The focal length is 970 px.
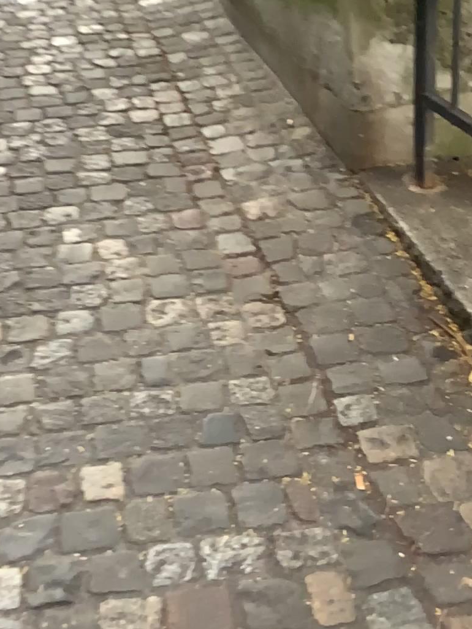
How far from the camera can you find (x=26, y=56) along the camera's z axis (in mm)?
3698

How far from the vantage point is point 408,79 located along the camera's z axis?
8.43ft

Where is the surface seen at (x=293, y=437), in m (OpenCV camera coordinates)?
(0.11, 0.24, 1.93)

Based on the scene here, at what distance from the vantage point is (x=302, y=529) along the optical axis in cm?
174

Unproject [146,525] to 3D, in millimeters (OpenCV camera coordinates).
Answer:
(-159, 369, 1758)

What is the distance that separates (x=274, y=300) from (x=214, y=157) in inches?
30.8

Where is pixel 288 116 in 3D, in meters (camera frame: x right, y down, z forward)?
(0.17, -0.65, 3.15)

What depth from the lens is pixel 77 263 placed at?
248cm

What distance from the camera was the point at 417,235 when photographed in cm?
246

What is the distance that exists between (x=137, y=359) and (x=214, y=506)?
470 millimetres

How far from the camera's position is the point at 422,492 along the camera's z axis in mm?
1803

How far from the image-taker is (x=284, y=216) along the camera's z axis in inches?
104

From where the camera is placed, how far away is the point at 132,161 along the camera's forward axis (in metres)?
2.94

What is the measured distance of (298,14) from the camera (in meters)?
2.98
